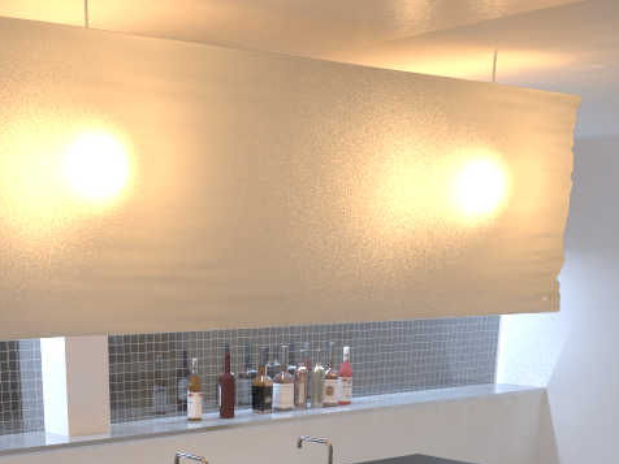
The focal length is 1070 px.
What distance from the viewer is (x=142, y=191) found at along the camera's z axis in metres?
1.74

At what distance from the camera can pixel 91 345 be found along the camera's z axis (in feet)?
9.35

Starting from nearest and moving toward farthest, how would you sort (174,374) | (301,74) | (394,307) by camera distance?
(301,74) < (394,307) < (174,374)

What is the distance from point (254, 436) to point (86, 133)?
5.26 ft

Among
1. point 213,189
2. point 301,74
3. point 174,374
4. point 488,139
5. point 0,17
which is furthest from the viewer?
point 174,374

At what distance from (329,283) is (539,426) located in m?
2.26

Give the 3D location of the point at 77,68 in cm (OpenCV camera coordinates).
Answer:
(-33, -22, 167)

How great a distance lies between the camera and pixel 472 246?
227cm

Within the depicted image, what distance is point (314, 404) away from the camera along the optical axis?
3.41 meters

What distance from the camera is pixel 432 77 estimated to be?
7.13ft

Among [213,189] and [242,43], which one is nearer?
[213,189]

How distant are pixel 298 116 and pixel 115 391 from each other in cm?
134

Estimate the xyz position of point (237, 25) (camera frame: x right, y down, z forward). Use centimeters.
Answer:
(-13, -32, 204)

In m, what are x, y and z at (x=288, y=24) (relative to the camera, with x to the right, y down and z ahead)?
(-0.04, -0.32, 2.04)

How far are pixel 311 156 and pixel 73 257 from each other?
496mm

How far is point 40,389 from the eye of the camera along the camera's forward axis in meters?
2.88

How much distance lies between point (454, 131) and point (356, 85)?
0.26m

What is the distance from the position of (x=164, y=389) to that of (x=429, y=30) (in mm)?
1405

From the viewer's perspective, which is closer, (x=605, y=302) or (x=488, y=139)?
(x=488, y=139)

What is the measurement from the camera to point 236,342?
3.34 m

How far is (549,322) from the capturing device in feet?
13.3

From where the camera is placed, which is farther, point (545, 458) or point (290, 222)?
point (545, 458)

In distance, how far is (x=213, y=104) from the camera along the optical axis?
6.04 feet
